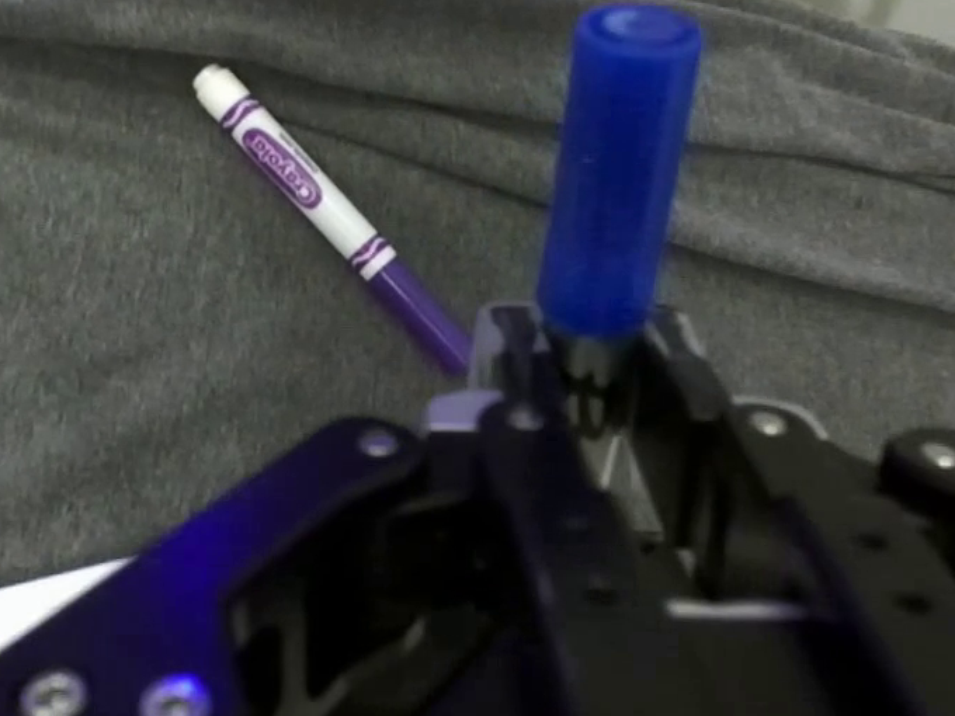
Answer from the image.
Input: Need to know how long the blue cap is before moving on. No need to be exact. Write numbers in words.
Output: Five centimetres.
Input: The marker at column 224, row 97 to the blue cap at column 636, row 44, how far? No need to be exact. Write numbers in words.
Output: Twenty-four centimetres.
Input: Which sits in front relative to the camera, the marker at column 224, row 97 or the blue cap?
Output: The blue cap.
